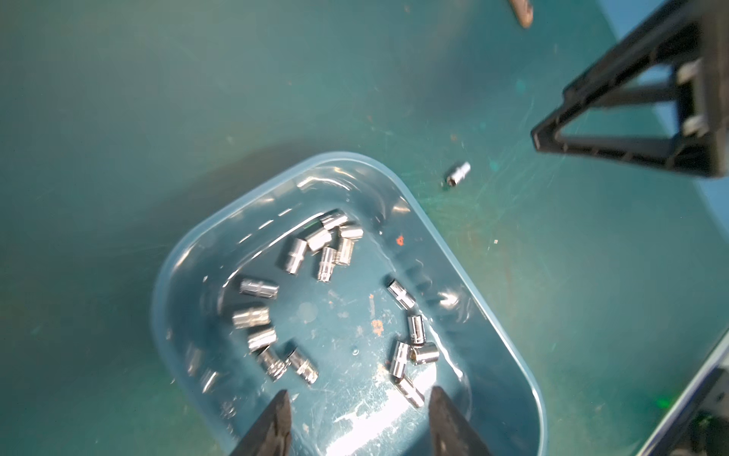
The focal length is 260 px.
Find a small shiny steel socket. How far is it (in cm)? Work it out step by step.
Location: (302, 364)
Edge pixels: (289, 354), (317, 379)
Size in the image = sqrt((317 - 289)**2 + (379 - 354)**2) = 38 px
Physical size ~ 2.7 cm
Depth = focal length * physical size / size in the image = 260 * 2.7 / 38 = 18.5 cm
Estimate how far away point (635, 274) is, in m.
0.31
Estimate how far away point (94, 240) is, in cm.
17.1
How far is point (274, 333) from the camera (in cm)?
18.6
